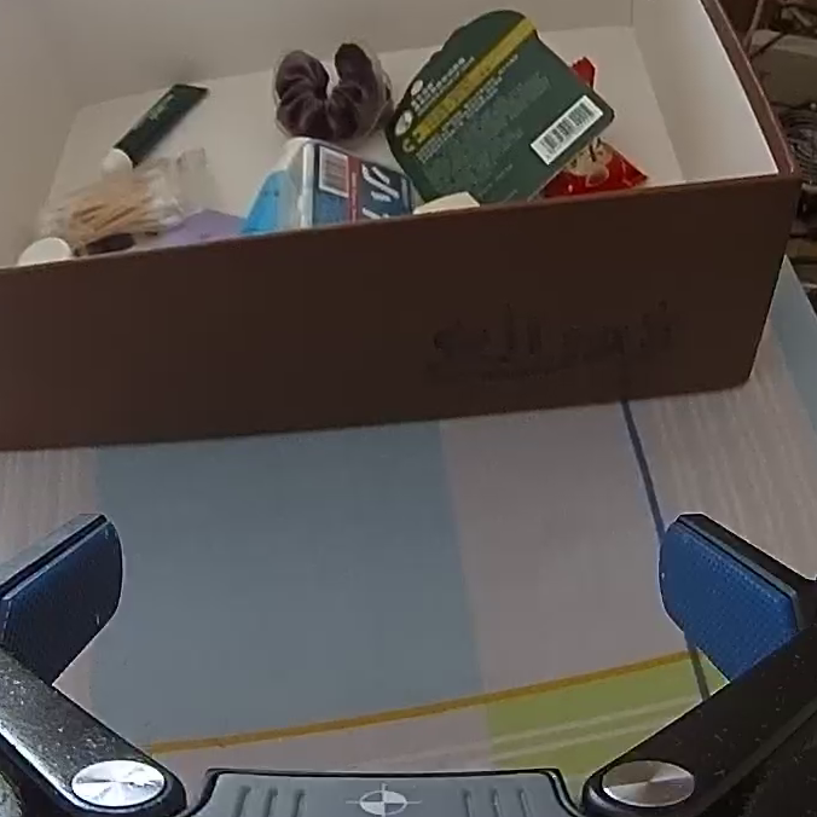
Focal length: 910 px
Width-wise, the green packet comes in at 9 centimetres.
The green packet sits 40 centimetres from the camera.
